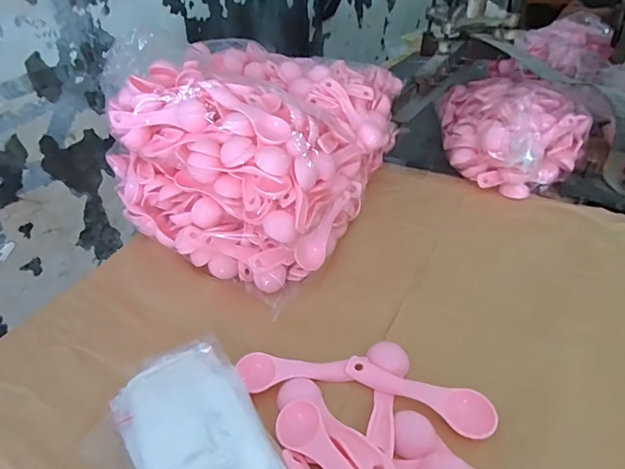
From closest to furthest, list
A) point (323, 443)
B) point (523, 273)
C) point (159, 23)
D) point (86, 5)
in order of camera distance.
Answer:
point (323, 443)
point (523, 273)
point (86, 5)
point (159, 23)

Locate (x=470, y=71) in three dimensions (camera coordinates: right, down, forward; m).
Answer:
(0.349, -0.362, 0.993)

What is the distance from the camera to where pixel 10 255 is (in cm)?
88.3

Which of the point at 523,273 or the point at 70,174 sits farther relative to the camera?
the point at 70,174

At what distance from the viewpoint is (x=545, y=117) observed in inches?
24.34

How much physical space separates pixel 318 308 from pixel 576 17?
104.9 cm

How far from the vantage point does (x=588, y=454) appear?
0.325m

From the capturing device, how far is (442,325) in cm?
41.5

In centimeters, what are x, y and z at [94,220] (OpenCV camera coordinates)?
(-54.0, -3.5, 103.6)

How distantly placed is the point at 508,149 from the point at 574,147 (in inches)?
4.16

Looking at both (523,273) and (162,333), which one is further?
(523,273)

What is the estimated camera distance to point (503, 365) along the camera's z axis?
0.383 meters

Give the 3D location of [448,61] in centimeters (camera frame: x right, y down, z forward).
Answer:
(23.9, -30.8, 79.4)

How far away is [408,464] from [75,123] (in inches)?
37.51

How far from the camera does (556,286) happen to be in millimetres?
451

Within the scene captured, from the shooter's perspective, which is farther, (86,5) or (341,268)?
(86,5)

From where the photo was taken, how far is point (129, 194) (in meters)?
0.508

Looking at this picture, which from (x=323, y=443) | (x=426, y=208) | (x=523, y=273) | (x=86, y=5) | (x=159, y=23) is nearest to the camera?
(x=323, y=443)

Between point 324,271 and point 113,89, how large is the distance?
1.093 ft

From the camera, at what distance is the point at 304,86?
0.581 m

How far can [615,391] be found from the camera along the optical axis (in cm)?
36.3

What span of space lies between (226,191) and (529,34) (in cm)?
82.3

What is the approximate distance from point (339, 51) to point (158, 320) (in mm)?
1698
